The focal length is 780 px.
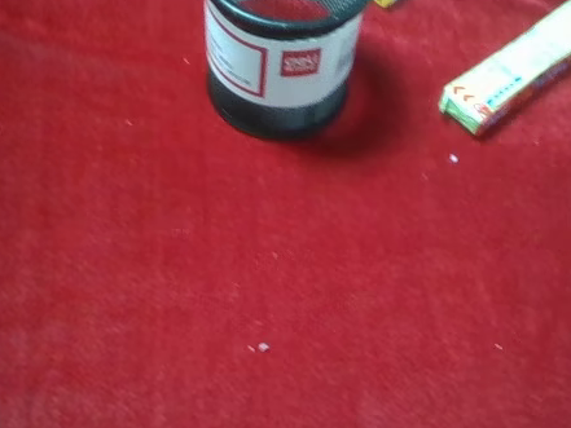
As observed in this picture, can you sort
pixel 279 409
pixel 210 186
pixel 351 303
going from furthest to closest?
pixel 210 186
pixel 351 303
pixel 279 409

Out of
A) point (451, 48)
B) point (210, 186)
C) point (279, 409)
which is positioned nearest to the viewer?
point (279, 409)

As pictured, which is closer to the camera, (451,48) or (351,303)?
(351,303)

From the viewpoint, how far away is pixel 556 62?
0.456 m

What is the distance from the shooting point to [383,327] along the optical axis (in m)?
0.390

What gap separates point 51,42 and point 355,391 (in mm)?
264

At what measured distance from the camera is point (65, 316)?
0.383 m

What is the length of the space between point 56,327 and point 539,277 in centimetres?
24.5

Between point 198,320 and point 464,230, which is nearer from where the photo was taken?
point 198,320

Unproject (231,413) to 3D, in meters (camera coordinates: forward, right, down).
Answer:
(0.366, -0.025, 0.093)

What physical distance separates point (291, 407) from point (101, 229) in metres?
0.134

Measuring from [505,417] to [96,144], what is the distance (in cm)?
25.4

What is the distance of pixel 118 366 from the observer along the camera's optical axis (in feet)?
1.222

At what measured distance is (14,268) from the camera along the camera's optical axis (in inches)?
15.46

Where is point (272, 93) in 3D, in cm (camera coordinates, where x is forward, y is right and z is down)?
(40.3, -0.7, -6.2)

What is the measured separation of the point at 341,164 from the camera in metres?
0.434

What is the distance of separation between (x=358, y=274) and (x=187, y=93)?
144mm

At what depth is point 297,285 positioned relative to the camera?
1.306ft

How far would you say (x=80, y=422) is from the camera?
359 mm

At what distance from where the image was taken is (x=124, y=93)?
447mm

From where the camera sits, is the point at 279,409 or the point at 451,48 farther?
the point at 451,48

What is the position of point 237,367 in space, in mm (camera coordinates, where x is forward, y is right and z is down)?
(376, -23, 74)

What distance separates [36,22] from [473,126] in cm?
25.9
